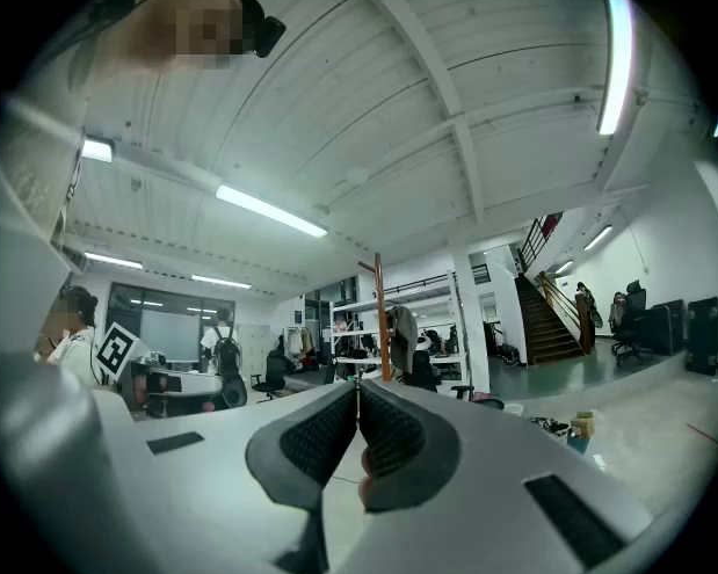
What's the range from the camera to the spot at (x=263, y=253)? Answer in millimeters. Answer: 2919 mm
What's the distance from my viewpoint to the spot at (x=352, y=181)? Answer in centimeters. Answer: 137.9 cm
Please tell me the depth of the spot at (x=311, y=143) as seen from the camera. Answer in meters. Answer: 1.231 m
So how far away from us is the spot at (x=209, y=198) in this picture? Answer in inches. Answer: 60.9 in
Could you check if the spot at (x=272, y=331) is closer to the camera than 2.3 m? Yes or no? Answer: No
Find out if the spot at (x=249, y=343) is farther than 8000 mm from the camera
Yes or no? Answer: No
